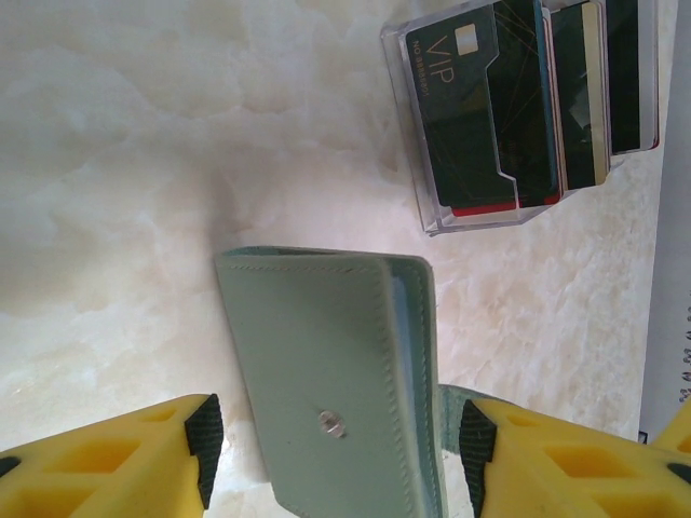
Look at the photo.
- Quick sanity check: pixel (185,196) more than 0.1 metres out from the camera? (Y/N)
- Y
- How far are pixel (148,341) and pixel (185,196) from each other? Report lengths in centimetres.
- Around 5.0 centimetres, point to point.
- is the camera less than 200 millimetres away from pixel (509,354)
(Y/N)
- N
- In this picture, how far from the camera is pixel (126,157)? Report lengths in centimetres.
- Approximately 13.1 centimetres.
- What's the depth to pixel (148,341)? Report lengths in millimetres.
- 141 millimetres, roughly.
